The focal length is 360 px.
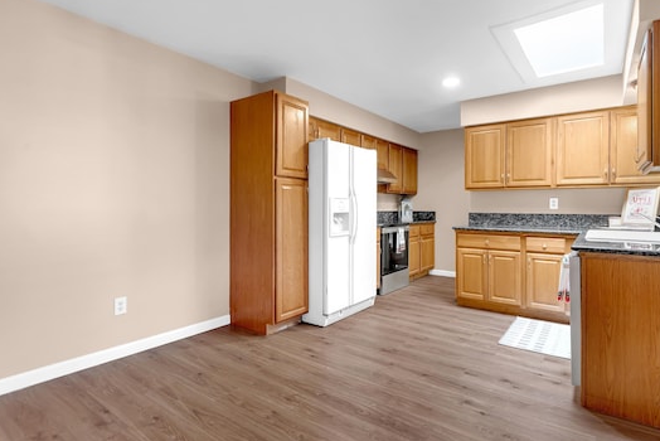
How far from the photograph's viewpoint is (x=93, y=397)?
221cm

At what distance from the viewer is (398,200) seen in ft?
20.5

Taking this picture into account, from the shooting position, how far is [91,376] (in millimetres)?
2487

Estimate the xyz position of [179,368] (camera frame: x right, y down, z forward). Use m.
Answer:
(-1.09, 1.07, 2.61)

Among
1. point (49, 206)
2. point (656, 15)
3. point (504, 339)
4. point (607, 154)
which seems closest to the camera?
point (656, 15)

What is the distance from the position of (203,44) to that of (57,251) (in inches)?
76.5

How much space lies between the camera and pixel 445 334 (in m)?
3.30

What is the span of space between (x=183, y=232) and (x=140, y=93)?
3.97ft

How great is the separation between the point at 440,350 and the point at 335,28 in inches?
106

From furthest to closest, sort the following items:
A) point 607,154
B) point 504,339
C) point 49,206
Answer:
point 607,154
point 504,339
point 49,206

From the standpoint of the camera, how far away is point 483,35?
2.80m

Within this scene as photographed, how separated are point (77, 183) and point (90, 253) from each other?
518 millimetres

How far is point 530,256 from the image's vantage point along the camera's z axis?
3.83 meters

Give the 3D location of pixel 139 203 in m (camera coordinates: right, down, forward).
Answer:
(-1.56, -0.14, 2.89)

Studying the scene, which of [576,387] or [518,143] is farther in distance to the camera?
[518,143]

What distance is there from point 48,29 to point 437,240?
218 inches

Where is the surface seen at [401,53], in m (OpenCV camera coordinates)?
(0.63, -1.49, 3.14)

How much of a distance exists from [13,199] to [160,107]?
1.26 metres

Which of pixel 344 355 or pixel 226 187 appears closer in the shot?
pixel 344 355

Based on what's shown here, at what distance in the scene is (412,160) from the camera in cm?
617

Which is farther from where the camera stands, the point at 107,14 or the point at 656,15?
the point at 107,14

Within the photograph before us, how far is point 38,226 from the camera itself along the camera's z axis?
2.36m

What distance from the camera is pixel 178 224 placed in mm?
3163
